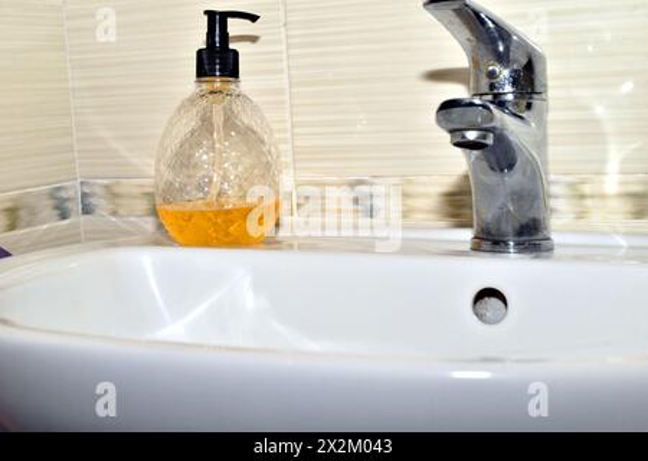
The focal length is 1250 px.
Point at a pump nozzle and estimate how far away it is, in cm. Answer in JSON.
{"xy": [219, 46], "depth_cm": 87.9}
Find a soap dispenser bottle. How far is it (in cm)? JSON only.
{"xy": [216, 154], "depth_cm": 91.1}
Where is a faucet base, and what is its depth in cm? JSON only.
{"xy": [511, 247], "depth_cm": 82.4}
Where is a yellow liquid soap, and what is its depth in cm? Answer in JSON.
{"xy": [218, 222], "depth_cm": 88.4}
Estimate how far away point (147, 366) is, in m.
0.630
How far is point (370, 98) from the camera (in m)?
0.915
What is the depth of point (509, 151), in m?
0.810
